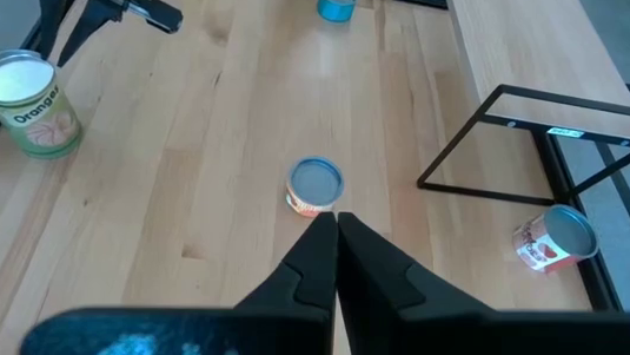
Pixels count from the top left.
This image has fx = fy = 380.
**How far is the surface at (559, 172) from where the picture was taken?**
550 mm

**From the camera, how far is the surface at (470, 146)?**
558 mm

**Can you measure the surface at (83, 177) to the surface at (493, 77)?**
466 mm

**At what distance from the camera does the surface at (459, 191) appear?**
510 mm

